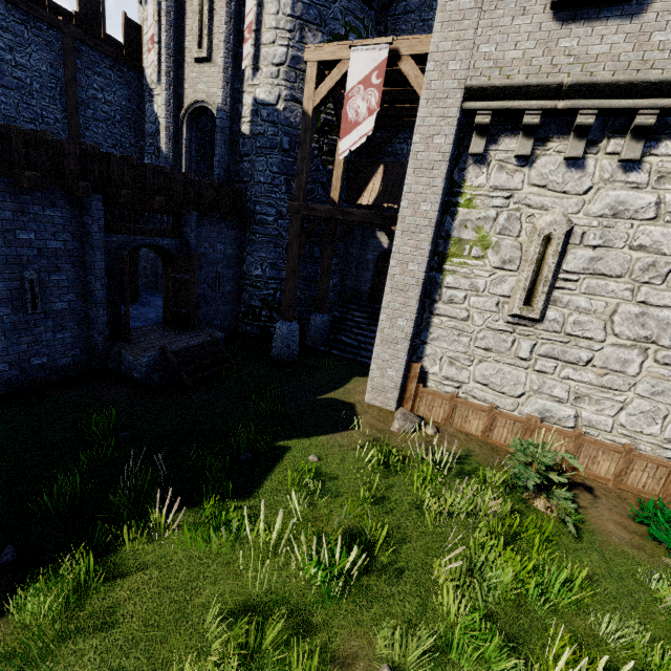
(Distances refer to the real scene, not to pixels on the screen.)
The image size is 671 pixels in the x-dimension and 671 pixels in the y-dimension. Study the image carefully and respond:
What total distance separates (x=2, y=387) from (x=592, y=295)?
45.3 ft

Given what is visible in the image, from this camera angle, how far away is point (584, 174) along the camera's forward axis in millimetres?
7371

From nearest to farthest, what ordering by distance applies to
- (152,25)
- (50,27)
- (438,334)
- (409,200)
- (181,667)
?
(181,667)
(409,200)
(438,334)
(50,27)
(152,25)

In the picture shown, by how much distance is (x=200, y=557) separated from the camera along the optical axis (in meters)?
4.74

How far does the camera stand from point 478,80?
7430 mm

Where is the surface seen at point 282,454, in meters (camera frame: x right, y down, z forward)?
(-1.13, 2.55, 7.18)

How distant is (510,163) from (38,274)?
11376mm

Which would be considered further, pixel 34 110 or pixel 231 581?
pixel 34 110

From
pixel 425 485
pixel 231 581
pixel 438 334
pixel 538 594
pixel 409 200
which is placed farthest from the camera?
pixel 438 334

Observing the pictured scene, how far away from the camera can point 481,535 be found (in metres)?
5.63

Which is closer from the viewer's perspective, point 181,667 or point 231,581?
point 181,667

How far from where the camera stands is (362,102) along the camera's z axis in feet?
30.6

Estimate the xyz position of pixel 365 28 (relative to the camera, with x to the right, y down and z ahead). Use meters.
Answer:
(1.14, -11.72, 12.82)

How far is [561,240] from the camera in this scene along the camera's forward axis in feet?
25.2

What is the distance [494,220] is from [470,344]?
10.4 ft

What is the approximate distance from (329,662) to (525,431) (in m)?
7.07

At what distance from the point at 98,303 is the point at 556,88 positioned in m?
12.0

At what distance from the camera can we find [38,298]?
7.94 metres

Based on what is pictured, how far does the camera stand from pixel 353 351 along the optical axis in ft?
46.0

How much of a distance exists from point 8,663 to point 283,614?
271 cm

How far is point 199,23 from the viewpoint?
1267cm

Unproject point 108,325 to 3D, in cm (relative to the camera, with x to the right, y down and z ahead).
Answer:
(-654, -29, 967)

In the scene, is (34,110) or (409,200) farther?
(34,110)
